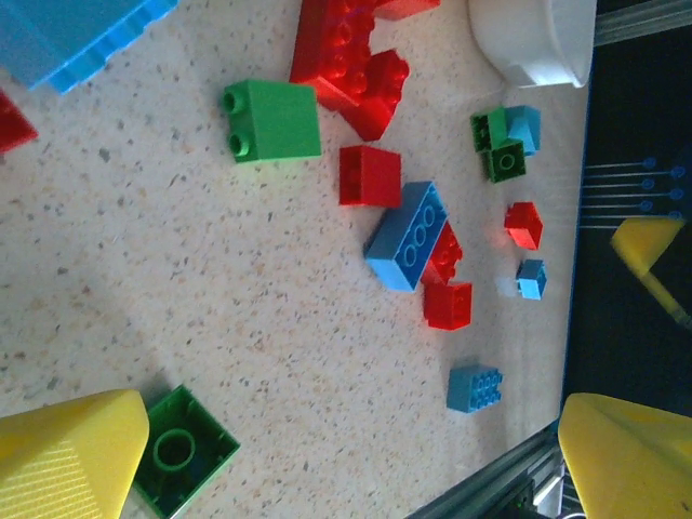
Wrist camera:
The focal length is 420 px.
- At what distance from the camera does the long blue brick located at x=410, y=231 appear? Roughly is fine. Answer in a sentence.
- That's 250 mm.
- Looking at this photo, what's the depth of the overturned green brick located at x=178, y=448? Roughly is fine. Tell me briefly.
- 146 mm.
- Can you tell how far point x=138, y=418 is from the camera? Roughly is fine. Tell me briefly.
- Looks like 91 mm.
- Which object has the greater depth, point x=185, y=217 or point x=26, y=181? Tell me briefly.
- Probably point x=185, y=217.
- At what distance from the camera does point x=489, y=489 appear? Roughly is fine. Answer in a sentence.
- It's 438 mm away.
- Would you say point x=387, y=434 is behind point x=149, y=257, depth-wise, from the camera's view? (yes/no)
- yes
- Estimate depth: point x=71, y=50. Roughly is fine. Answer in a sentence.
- That's 102 mm.
